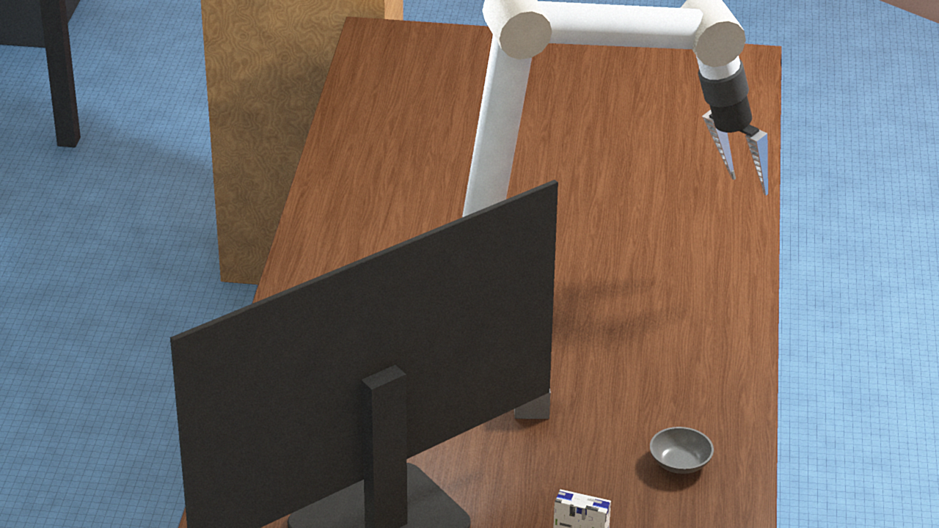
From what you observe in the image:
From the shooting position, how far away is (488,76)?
3.217 metres

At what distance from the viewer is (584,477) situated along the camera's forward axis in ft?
10.470

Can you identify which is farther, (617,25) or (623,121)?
(623,121)

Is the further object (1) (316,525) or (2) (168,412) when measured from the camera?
(2) (168,412)

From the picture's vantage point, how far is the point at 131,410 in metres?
4.379

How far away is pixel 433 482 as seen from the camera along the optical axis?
10.378 ft

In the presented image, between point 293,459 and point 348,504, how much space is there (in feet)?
0.745

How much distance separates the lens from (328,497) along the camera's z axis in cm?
313.6

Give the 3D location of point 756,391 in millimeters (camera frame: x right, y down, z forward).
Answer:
(436, 193, 3352)

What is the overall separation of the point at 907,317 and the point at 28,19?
2.283m

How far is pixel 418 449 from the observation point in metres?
3.070

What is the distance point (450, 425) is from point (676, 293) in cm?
61.2

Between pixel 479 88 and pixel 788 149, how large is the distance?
4.376 feet

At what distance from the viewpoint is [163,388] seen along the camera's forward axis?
174.62 inches

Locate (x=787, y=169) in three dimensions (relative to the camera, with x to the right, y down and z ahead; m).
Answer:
(0.734, -0.219, 5.096)

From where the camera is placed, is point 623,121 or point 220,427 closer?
point 220,427

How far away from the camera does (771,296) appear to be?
3.545 metres

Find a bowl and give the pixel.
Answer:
(681, 449)
